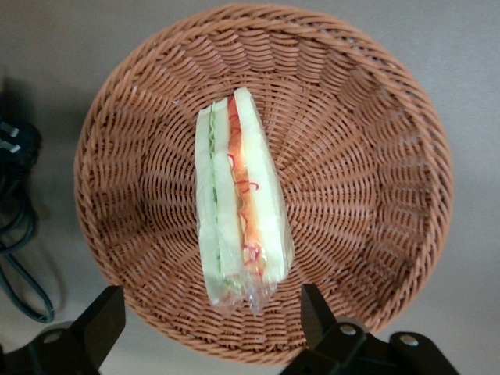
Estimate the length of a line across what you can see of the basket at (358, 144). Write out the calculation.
True size ≈ 28.6 cm
Opposite edges: (88, 242), (437, 118)
Size in the image = √((437 − 88)² + (242 − 118)²) = 370 px
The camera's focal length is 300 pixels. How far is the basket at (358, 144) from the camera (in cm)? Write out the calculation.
Distance = focal length × true size / size in the image = 300 × 28.6 / 370 = 23.2 cm
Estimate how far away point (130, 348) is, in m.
0.361
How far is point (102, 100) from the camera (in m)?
0.220
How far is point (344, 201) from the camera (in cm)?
26.8
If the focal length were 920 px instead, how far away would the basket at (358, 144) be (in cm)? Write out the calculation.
Distance = focal length × true size / size in the image = 920 × 28.6 / 370 = 71.1 cm
